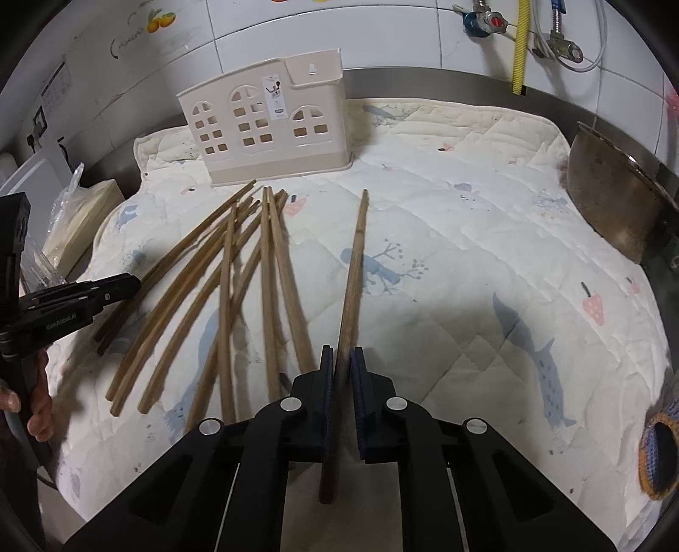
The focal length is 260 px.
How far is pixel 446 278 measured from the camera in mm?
151

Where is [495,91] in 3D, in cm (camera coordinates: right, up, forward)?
(21.5, 27.1, 23.2)

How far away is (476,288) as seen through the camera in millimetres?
143

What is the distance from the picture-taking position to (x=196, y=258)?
194mm

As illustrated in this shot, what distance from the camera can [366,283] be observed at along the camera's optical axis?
157mm

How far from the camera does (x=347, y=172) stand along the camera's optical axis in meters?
0.26

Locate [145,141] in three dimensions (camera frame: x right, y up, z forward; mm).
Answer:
(-327, 249, 297)

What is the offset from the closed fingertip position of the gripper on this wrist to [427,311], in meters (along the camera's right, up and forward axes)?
(0.048, 0.024, 0.010)

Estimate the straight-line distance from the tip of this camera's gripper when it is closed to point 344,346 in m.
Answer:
0.008

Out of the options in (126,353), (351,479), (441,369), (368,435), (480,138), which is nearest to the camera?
(368,435)

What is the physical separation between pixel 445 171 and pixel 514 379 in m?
0.22

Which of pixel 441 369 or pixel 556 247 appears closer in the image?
pixel 441 369

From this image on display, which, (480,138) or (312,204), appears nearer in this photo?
(312,204)

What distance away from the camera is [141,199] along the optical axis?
30.4 cm

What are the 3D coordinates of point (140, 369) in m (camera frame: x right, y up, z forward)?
(-0.136, -0.055, 0.135)

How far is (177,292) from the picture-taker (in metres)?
0.17

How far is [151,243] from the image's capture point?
23.1 centimetres

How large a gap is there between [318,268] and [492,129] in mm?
316

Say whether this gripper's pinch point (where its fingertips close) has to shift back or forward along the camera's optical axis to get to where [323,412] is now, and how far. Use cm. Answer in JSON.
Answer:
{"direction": "back", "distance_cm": 5.5}

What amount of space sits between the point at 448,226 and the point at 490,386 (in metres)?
0.12

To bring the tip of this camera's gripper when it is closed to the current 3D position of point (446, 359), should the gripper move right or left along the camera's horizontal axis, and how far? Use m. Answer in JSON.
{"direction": "right", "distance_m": 0.053}

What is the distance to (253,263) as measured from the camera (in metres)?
0.18

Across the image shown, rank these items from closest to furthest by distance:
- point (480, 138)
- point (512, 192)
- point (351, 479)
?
point (351, 479) → point (512, 192) → point (480, 138)

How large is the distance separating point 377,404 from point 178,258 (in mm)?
211

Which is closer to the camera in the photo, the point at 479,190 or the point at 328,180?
the point at 479,190

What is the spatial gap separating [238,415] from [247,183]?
241 mm

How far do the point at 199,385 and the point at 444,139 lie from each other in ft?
1.19
